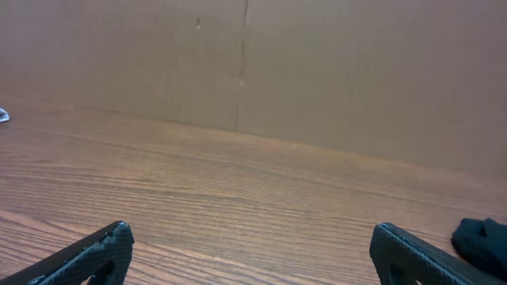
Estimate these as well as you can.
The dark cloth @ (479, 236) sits 17.3 in from the gripper's fingertips.
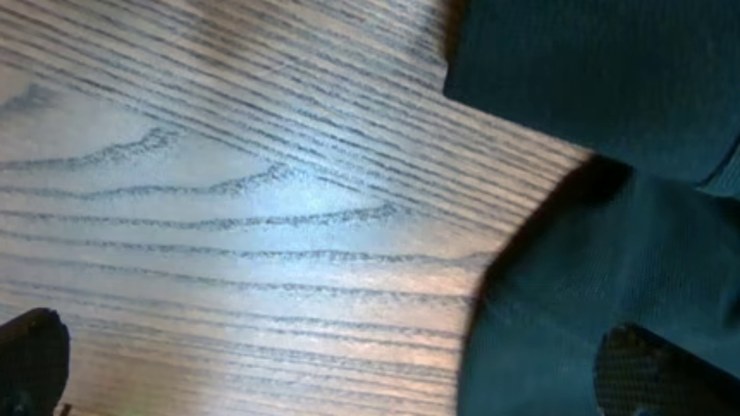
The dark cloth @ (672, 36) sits 3.6 in from the gripper's fingertips.
